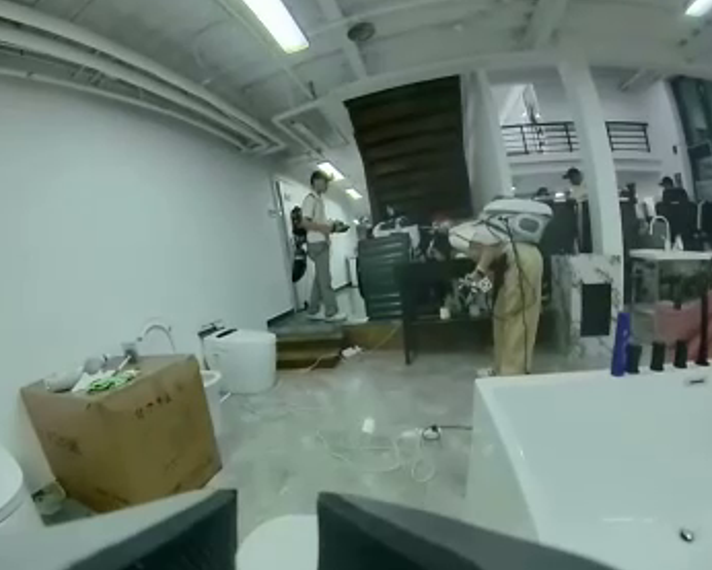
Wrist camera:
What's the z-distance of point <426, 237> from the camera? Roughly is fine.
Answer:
326 cm.
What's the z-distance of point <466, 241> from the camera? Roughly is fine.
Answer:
204 cm.
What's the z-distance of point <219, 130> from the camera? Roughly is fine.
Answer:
291 cm.
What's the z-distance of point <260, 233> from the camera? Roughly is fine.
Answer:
378 cm.
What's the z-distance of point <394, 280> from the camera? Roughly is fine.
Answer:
326 cm.
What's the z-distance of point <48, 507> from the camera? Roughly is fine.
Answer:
78 cm.
